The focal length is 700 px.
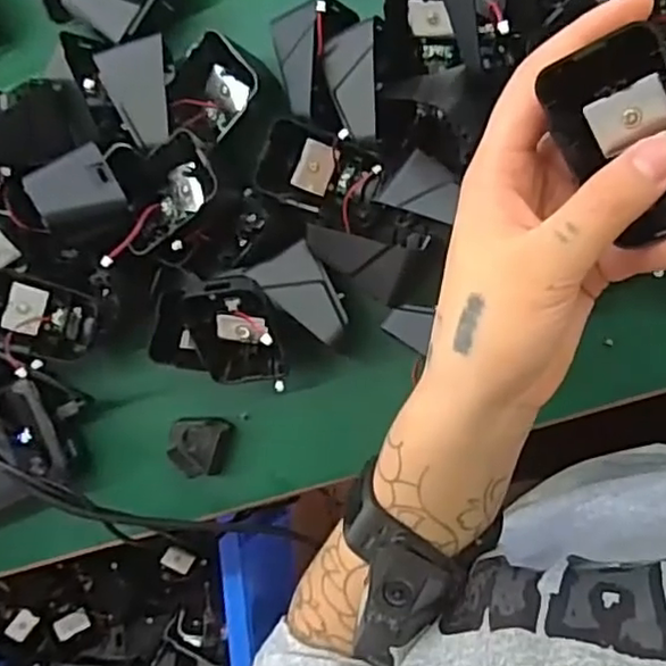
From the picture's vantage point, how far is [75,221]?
402 mm

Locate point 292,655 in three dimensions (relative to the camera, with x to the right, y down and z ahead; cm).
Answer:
(-1.5, 15.6, 35.5)

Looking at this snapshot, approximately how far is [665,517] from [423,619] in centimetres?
15.6

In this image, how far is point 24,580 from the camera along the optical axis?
29.74 inches

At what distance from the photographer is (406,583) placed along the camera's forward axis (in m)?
0.270

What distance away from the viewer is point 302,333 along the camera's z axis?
1.292 feet

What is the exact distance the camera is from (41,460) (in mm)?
473

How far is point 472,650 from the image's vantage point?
246 millimetres

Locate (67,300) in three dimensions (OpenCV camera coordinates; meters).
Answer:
(-0.151, -0.021, 0.452)

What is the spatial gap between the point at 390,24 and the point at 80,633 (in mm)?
651

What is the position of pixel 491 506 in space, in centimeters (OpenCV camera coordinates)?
(7.1, 7.5, 29.7)

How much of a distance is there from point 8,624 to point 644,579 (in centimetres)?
69.9

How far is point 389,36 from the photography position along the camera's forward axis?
38.1 cm

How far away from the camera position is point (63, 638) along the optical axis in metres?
0.749

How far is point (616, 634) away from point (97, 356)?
342 mm

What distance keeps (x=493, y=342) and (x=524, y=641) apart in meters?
0.103

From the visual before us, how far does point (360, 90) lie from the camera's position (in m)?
0.369
